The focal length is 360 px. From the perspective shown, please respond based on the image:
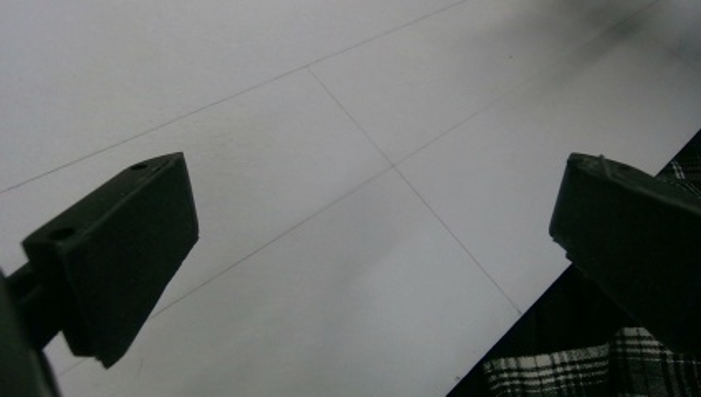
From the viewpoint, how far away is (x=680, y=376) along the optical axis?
198mm

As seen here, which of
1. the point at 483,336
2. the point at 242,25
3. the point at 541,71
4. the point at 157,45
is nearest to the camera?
the point at 483,336

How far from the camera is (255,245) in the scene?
18.0cm

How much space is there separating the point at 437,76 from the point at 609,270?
20.6 centimetres

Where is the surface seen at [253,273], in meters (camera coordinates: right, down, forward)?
(-0.046, 0.037, 0.173)

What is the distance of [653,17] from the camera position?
13.32 inches

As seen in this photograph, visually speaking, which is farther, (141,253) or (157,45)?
(157,45)

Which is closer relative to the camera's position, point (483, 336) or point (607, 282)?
point (607, 282)

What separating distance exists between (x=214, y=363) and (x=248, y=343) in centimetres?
1.6

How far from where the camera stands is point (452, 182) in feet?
0.712

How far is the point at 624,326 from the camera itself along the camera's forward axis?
222 millimetres

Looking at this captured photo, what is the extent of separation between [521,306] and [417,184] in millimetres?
87

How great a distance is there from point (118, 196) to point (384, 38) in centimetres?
24.3

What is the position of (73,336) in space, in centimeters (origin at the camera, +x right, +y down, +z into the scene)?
(-4.4, 2.2, 5.7)

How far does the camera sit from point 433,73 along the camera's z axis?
256 mm

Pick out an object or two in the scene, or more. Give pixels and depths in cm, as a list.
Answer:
- plaid sleeve (571, 373): 20.6 cm

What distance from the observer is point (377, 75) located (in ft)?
0.812

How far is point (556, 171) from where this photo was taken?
235 millimetres
